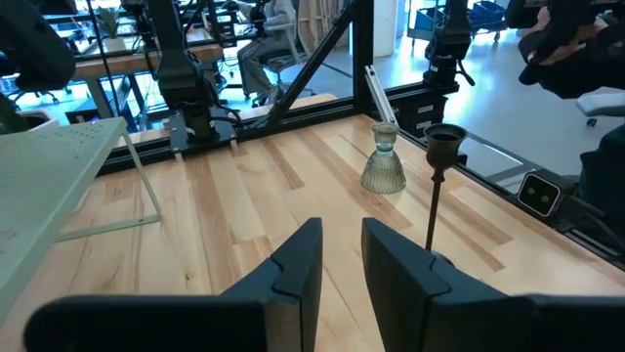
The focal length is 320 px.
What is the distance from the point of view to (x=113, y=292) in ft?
1.162

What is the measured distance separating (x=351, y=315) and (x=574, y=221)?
29.1cm

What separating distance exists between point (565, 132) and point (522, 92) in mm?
882

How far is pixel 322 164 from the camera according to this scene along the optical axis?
1.838 feet

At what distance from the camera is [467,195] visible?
0.453 m

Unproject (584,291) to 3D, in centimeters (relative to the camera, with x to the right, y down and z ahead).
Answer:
(26.7, 11.2, 31.0)

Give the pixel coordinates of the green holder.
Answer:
(383,169)

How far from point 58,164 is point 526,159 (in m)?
2.269

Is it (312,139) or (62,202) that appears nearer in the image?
(62,202)

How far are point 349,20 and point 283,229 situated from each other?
44.8 centimetres

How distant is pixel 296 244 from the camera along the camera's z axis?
83 millimetres

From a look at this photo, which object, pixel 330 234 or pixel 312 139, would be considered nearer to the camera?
pixel 330 234

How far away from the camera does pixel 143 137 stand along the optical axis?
684 millimetres

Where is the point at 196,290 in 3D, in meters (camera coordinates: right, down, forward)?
(-0.131, 0.124, 0.350)

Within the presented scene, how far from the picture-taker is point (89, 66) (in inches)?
60.78

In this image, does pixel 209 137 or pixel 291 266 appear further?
pixel 209 137

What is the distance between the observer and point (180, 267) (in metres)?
0.380

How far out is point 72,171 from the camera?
0.271 meters

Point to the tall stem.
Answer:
(437, 186)
